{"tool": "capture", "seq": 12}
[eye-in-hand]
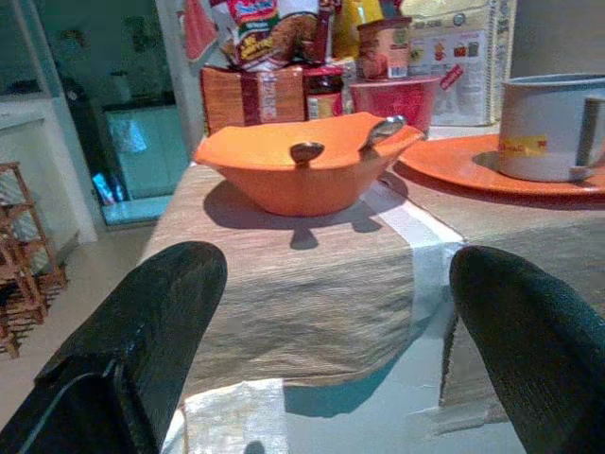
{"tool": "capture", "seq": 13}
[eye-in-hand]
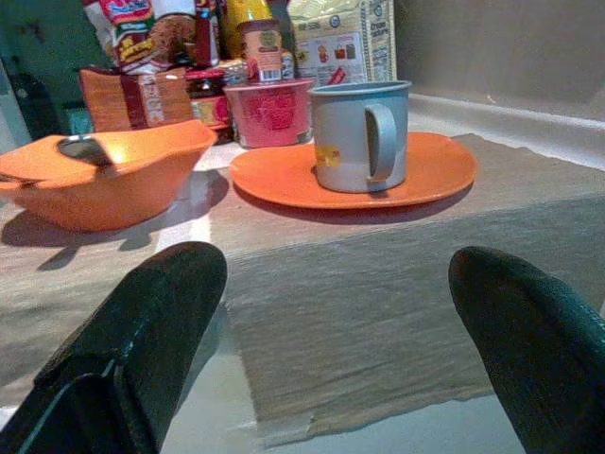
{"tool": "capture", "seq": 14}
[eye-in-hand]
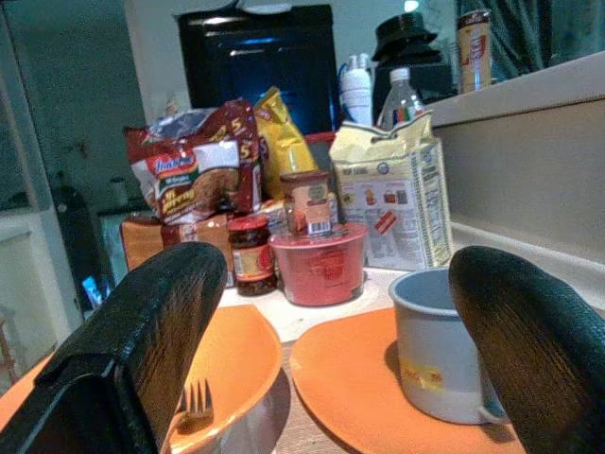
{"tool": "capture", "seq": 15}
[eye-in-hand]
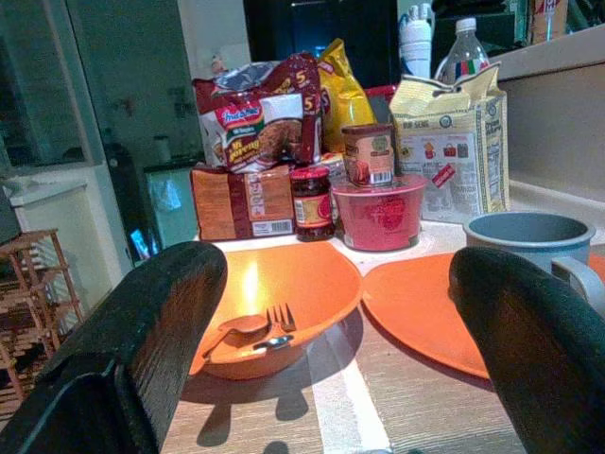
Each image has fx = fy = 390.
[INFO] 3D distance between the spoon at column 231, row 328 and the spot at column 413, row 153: 38.9 centimeters
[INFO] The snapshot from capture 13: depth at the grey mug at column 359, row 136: 28.5 centimeters
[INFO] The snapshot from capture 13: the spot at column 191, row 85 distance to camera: 55.4 centimeters
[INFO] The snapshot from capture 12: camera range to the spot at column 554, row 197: 28.8 centimeters
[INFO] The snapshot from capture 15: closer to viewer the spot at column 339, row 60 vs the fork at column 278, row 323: the fork at column 278, row 323
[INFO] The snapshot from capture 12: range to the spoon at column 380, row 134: 22.3 centimeters
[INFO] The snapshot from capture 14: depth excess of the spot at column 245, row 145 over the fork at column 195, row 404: 25.6 centimeters
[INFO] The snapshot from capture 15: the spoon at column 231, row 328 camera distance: 31.6 centimeters
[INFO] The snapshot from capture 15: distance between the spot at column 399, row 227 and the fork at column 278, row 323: 22.1 centimeters
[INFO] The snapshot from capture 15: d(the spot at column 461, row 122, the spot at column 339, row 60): 20.1 centimeters
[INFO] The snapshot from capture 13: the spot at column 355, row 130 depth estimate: 28.4 centimeters
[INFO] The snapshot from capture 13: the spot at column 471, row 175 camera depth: 30.2 centimeters
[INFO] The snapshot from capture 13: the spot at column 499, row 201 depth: 28.4 centimeters
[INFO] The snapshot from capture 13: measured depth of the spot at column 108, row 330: 6.2 centimeters
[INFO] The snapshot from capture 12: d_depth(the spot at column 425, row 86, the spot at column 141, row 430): 43.3 centimeters
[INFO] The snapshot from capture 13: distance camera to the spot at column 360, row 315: 28.8 centimeters
